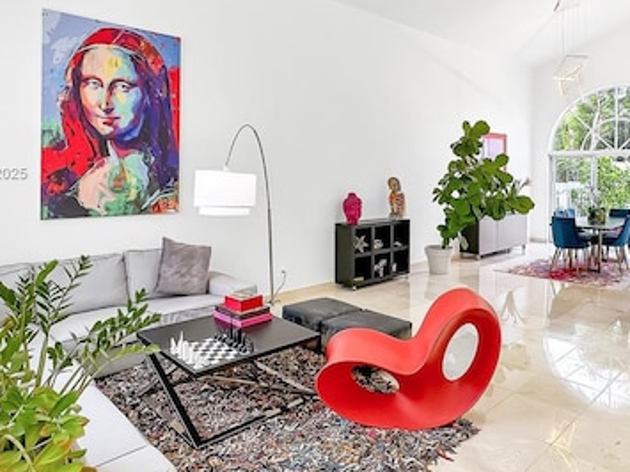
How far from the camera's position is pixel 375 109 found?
643 cm

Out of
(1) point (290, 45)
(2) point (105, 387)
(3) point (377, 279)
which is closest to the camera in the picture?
(2) point (105, 387)

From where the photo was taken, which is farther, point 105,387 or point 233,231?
point 233,231

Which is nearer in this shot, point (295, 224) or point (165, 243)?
point (165, 243)

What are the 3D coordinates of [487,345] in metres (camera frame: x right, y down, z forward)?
(0.99, 0.61, 2.90)

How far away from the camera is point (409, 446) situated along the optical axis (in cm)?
276

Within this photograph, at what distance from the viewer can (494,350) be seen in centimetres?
289

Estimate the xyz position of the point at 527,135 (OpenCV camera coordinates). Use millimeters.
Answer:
(4345, -2057, 9769)

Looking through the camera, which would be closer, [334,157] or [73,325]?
[73,325]

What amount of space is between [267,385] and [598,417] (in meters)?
2.04

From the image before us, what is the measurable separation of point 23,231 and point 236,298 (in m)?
1.83

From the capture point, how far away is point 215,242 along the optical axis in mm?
5040

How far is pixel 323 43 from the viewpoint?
569cm

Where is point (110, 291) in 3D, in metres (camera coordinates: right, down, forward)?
(-1.54, 0.39, 4.16)

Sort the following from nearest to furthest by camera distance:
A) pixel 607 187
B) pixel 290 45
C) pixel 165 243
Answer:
pixel 165 243
pixel 290 45
pixel 607 187

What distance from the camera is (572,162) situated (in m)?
9.57

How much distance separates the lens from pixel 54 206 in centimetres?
412

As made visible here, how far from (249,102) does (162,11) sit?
1.14 metres

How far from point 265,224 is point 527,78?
7.12 metres

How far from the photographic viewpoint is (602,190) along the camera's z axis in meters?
9.14

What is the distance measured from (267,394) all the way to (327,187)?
3079mm

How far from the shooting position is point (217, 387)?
3503 mm

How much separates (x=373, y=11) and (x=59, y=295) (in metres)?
5.70
